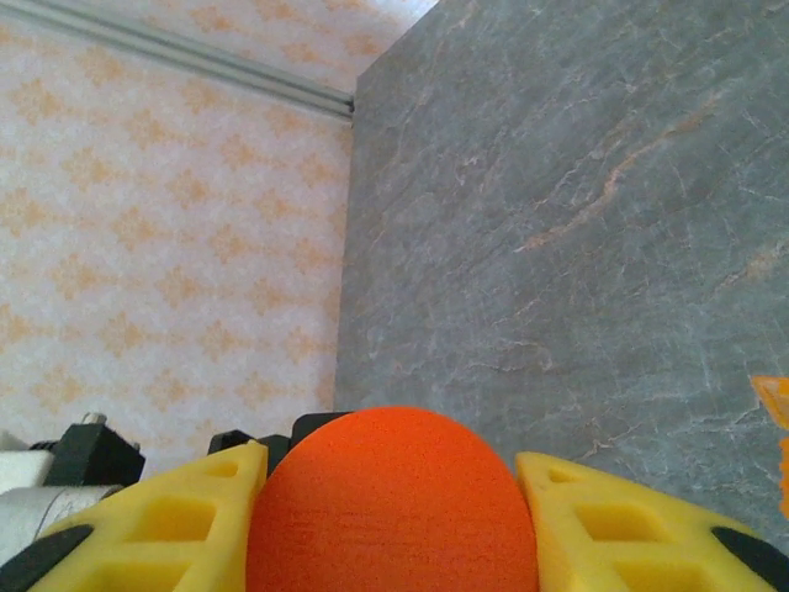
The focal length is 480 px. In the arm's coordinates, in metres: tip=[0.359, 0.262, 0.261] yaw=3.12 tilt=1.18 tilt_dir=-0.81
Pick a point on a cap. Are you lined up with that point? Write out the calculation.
Cap: at (393, 492)
Spot straight below the gripper: (401, 473)
Offset right in the image ≈ 0.016 m
Offset up in the image ≈ -0.002 m
Image right, in the arm's axes = (cos(yaw), sin(yaw)) = (cos(3.12), sin(3.12)) = (-1.000, 0.022)
Image up, in the arm's axes = (-sin(yaw), cos(yaw)) = (-0.022, -1.000)
Move = offset right · image right + offset up · image up = 0.016 · (-1.000, 0.022) + (-0.002) · (-0.022, -1.000) = (-0.016, 0.002) m
Goal = tip + move = (0.359, 0.262) + (-0.016, 0.002) = (0.343, 0.264) m
Length of the move = √((-0.016)² + 0.002²) = 0.016 m
Lined up (within 0.02 m)? 0.016 < 0.02, so yes
